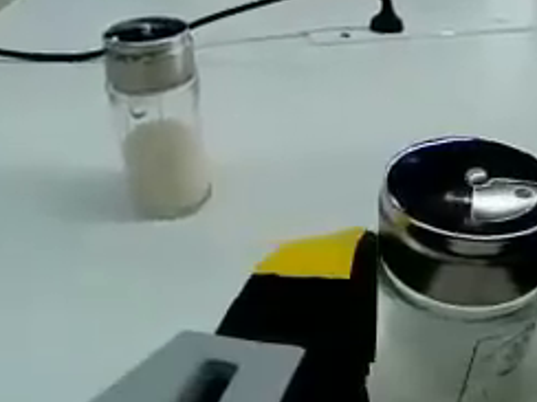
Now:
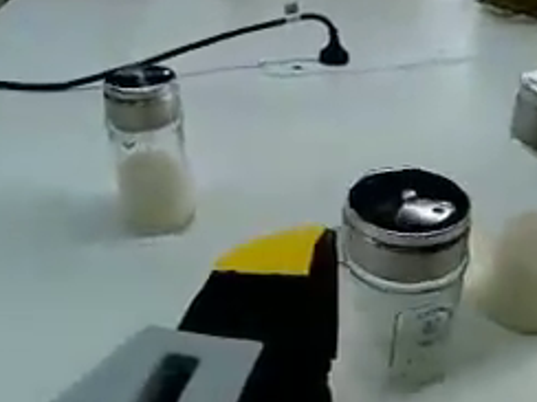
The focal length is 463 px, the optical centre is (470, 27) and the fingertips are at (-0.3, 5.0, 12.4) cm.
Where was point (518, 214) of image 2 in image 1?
out of view
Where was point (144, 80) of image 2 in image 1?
[150, 32]
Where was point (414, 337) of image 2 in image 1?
[492, 365]
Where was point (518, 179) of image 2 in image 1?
out of view
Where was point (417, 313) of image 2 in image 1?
[493, 338]
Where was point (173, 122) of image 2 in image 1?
[184, 83]
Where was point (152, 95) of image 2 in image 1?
[159, 49]
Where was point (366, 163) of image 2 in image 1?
[418, 137]
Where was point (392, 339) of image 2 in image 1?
[467, 366]
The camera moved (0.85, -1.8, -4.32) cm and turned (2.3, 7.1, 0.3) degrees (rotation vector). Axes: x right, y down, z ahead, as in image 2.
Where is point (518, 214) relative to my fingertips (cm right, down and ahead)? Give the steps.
Match in image 1: out of view, so can't triangulate
Depth ≈ 17.7 cm
Right of the camera ≈ 1.9 cm
Down from the camera ≈ 7.6 cm
Offset = (right, down, depth) - fingertips = (1.9, 7.6, 17.7) - (-0.3, 5.0, 12.4) = (2.2, 2.6, 5.3) cm
Between the fingers? no
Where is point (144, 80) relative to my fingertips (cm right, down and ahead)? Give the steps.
Match in image 1: (150, 32)
Lens distortion: too large to triangulate
Depth ≈ 19.1 cm
Right of the camera ≈ -16.6 cm
Down from the camera ≈ 2.7 cm
Offset = (right, down, depth) - fingertips = (-16.6, 2.7, 19.1) - (-0.3, 5.0, 12.4) = (-16.3, -2.3, 6.7) cm
Between the fingers? no
